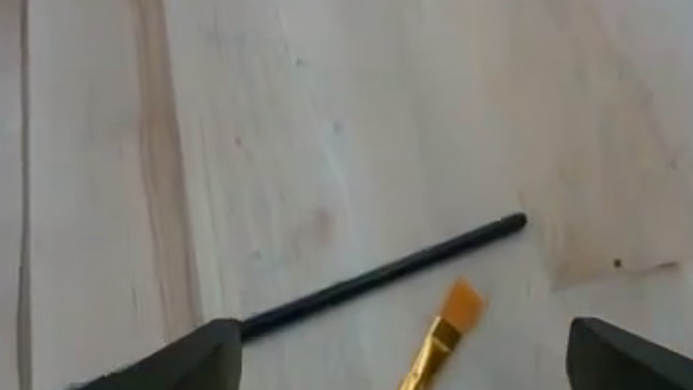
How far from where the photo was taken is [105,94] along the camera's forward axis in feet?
0.63

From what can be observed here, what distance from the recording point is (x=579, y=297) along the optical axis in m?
0.15

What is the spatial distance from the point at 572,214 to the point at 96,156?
13.5cm

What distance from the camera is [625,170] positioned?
171 mm

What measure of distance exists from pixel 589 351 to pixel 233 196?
10.6 cm

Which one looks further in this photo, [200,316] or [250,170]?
[250,170]

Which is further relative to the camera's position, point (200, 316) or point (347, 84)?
point (347, 84)

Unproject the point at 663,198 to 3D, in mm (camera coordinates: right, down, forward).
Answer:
(86, 1, 166)

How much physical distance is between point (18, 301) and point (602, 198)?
15.8 centimetres

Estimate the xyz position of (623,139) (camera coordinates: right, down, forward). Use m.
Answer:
(0.079, -0.016, 0.176)

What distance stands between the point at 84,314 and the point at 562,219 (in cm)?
12.8

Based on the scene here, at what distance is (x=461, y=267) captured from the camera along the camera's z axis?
0.16 m

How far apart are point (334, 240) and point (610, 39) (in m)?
0.11

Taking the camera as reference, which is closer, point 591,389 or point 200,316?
point 591,389

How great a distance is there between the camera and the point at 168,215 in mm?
170

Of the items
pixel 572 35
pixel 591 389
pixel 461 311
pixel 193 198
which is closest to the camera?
pixel 591 389

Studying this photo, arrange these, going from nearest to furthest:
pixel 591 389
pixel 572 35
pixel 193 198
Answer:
pixel 591 389, pixel 193 198, pixel 572 35

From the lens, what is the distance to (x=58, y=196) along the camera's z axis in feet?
0.57

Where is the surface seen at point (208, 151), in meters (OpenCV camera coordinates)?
(-0.040, -0.012, 0.180)

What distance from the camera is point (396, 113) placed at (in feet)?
0.60

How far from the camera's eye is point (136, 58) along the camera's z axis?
0.20 m

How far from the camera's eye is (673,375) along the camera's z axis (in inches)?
3.10

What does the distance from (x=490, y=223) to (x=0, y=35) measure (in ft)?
0.55
